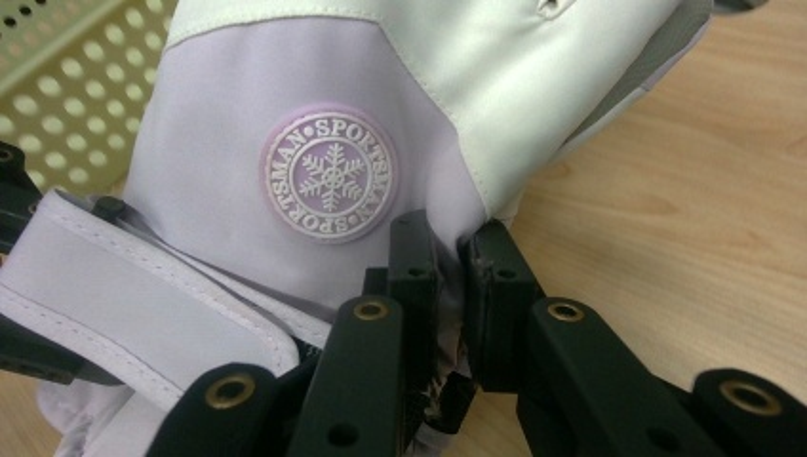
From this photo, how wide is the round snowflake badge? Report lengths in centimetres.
2.7

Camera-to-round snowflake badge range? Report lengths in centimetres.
9.2

